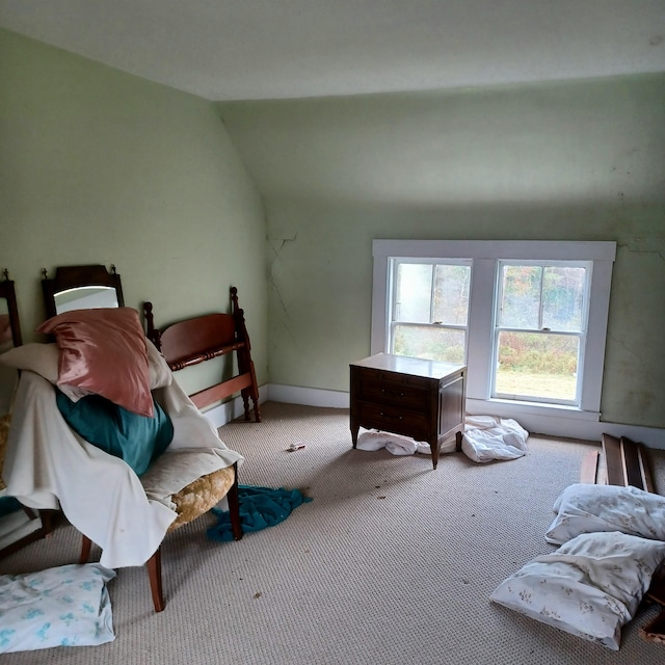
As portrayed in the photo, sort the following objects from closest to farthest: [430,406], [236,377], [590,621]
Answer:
[590,621] < [430,406] < [236,377]

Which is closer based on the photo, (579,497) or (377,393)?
(579,497)

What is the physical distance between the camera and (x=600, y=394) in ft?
13.1

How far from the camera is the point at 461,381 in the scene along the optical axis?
3727mm

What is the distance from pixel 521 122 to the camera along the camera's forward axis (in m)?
3.38

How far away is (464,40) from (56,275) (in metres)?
2.23

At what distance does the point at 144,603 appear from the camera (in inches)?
89.9

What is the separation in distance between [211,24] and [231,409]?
283cm

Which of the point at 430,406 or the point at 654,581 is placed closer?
the point at 654,581

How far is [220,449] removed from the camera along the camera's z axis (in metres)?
2.66

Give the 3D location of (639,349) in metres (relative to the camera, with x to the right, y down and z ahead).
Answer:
(2.13, 0.12, 3.87)

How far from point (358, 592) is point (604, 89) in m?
2.88

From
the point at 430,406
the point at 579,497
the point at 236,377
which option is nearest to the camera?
the point at 579,497

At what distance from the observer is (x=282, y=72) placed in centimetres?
299

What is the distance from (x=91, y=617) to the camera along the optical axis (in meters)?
2.12

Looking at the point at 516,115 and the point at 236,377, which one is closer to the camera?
the point at 516,115

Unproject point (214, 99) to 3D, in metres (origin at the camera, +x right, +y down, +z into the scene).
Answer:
(-0.80, -1.59, 3.79)

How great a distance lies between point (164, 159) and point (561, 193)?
2.64 m

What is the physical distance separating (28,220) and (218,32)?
125cm

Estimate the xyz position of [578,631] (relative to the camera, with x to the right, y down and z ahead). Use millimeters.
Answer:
(925, 1125, 2100)

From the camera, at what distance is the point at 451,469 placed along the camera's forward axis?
141 inches

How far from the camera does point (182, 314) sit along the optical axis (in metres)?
3.80

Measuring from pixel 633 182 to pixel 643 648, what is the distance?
2.74 meters
